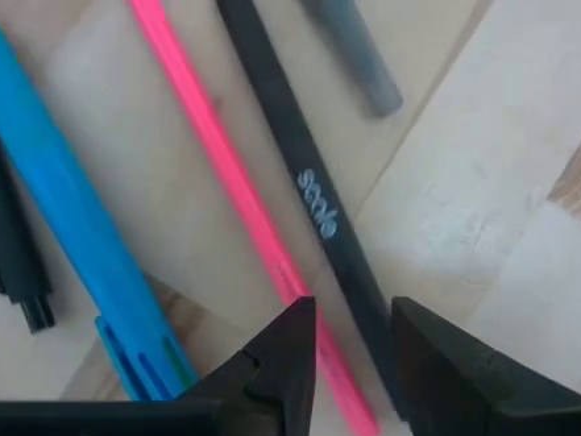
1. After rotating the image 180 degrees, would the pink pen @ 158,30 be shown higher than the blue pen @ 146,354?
no
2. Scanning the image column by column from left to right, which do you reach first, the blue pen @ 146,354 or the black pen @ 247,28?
the blue pen
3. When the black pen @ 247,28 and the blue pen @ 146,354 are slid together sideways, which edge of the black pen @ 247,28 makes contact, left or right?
left
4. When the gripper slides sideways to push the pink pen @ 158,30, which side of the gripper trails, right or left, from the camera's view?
right
